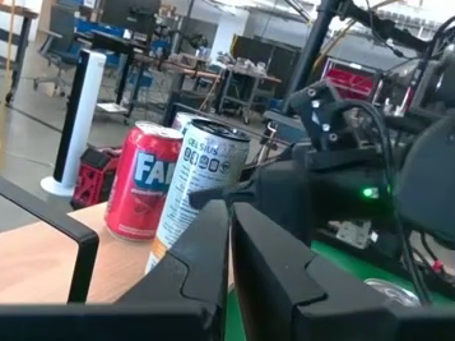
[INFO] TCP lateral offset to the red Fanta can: 2.1 in left
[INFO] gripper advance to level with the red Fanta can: 11.4 in
